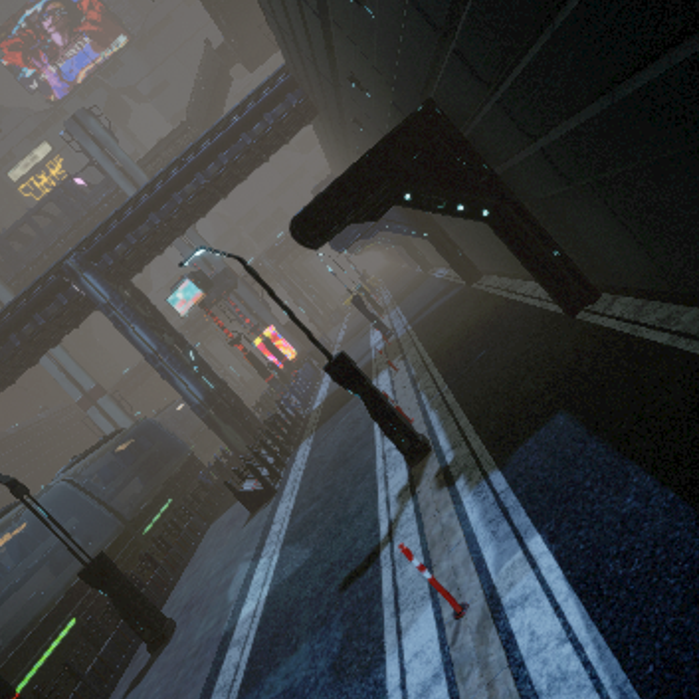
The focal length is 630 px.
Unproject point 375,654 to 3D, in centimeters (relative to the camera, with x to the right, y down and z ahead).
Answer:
(35, 349, 787)

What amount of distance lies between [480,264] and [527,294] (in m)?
8.10

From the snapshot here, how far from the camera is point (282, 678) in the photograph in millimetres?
9360

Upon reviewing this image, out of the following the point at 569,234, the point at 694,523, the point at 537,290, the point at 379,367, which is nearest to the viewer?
the point at 694,523

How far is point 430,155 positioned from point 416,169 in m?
0.36

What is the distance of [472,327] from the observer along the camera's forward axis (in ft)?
58.7

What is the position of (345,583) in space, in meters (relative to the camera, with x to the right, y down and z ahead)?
(0.00, 3.51, 10.27)

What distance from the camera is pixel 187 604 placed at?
675 inches

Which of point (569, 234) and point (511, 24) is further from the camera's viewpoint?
point (569, 234)

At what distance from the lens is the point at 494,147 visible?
10.3 meters

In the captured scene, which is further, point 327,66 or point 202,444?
point 202,444

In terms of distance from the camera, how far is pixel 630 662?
4.82m

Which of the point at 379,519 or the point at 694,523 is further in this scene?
the point at 379,519

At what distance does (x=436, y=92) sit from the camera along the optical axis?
10.6 m

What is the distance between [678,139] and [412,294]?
32.2 meters

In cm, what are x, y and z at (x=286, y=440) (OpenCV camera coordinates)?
(-227, 329, 2477)

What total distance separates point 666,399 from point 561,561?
2.28 meters

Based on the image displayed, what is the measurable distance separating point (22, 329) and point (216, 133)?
12025mm

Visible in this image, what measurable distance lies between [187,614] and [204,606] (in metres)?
0.96

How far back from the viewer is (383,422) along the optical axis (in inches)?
469

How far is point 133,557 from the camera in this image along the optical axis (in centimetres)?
2235

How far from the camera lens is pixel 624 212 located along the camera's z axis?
8270 mm

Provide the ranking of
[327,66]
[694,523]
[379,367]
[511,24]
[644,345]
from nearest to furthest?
1. [694,523]
2. [511,24]
3. [644,345]
4. [327,66]
5. [379,367]
